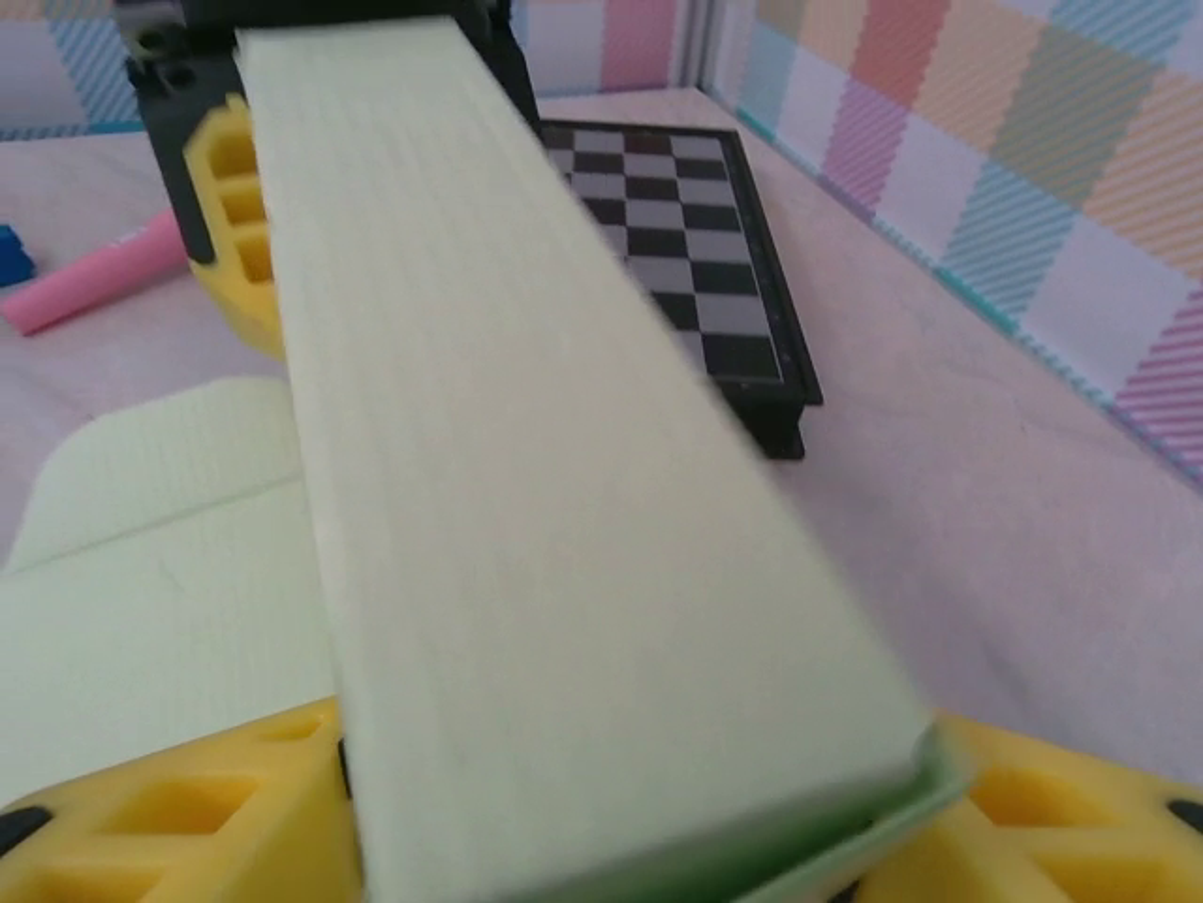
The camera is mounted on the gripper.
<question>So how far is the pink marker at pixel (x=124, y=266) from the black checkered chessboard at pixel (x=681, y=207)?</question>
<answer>roughly 0.373 m</answer>
